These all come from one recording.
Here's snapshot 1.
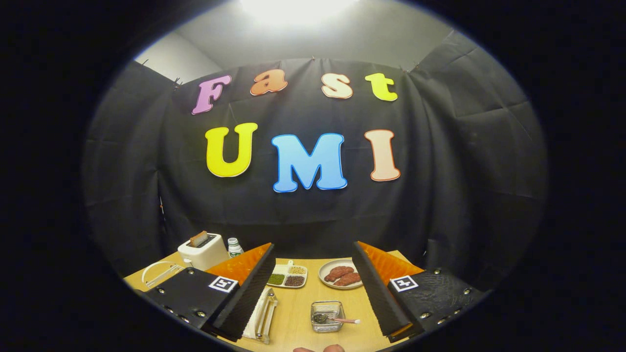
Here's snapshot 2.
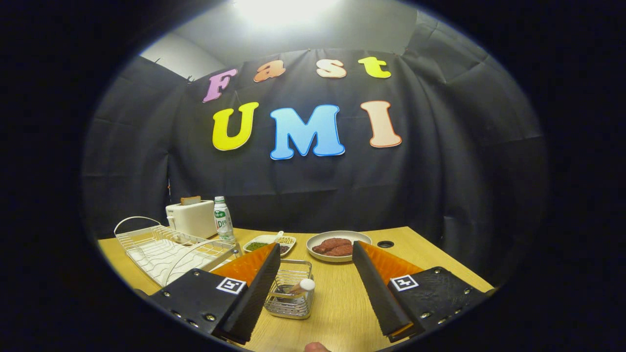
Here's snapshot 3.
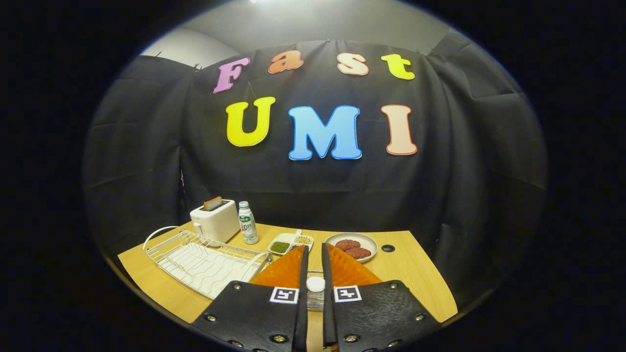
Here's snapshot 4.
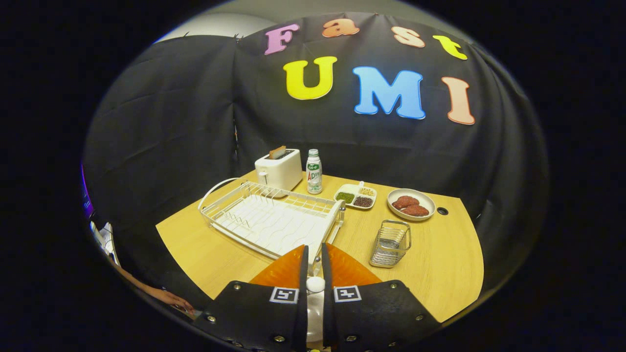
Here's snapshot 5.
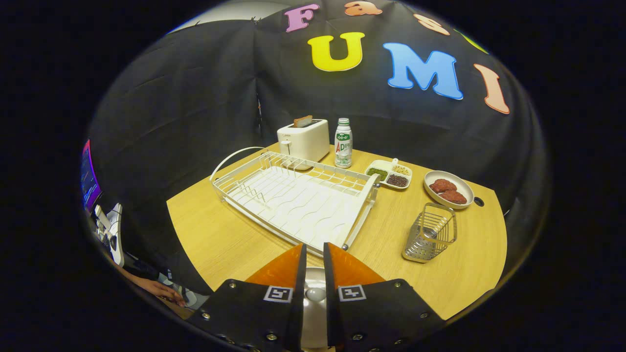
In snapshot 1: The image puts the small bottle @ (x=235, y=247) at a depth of 0.459m.
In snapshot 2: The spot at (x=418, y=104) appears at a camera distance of 0.627m.
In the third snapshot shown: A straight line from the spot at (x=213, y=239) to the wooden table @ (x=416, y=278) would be 0.691m long.
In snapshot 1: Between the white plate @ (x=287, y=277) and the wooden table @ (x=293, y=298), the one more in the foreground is the wooden table.
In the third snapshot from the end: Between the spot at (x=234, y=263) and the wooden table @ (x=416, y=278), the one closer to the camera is the wooden table @ (x=416, y=278).
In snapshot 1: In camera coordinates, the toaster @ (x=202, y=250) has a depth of 0.393m.
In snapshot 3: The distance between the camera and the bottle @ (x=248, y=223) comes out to 0.538m.
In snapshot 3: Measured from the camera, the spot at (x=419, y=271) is 0.346m away.
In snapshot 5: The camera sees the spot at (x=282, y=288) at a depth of 0.064m.
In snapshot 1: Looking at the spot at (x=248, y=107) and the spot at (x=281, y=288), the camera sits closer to the spot at (x=281, y=288).
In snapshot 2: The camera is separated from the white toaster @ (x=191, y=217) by 0.415m.
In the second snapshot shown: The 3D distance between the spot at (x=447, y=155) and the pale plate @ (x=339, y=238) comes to 0.653m.
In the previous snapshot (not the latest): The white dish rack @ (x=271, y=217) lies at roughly 0.484m from the camera.
